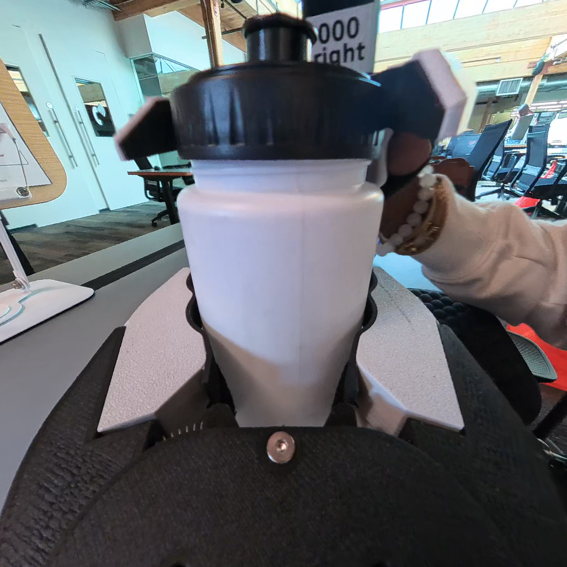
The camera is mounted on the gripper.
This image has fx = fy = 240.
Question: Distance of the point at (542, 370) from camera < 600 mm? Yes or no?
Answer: Yes

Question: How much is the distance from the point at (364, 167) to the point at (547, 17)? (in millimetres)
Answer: About 8131 mm

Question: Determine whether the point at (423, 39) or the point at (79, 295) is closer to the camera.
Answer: The point at (79, 295)

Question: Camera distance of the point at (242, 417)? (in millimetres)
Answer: About 100 mm

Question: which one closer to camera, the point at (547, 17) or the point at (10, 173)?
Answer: The point at (10, 173)

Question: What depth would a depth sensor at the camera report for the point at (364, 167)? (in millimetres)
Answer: About 66 mm

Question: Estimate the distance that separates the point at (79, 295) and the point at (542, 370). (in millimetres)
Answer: About 701 mm

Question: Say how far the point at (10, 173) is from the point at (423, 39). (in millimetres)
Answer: About 7495 mm

